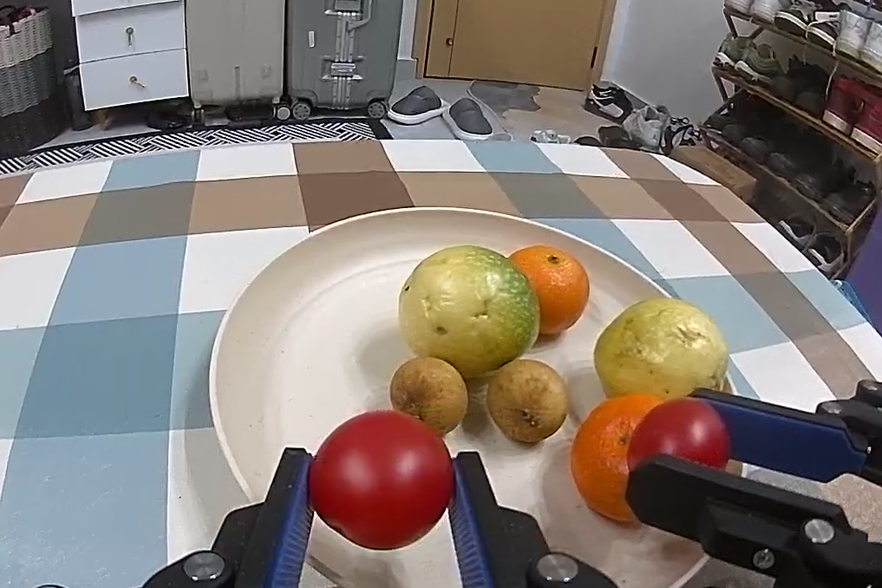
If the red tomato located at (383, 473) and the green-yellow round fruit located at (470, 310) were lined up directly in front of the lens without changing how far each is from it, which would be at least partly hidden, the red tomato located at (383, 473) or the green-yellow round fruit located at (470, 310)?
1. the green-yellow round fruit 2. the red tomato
1.
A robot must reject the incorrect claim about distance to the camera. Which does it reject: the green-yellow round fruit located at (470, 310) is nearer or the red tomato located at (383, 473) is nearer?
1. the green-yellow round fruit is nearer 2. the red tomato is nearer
1.
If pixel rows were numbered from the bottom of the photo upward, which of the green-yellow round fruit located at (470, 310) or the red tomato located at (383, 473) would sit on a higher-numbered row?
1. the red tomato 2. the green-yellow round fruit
2.
